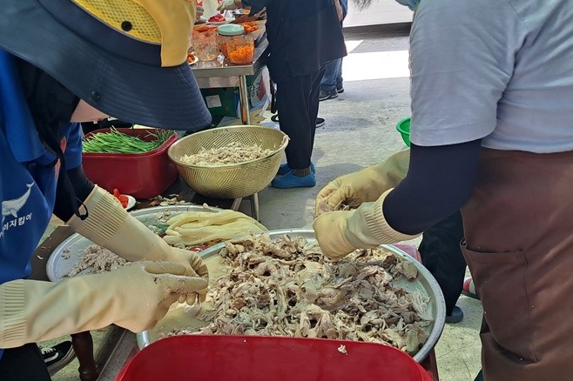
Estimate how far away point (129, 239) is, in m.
1.018
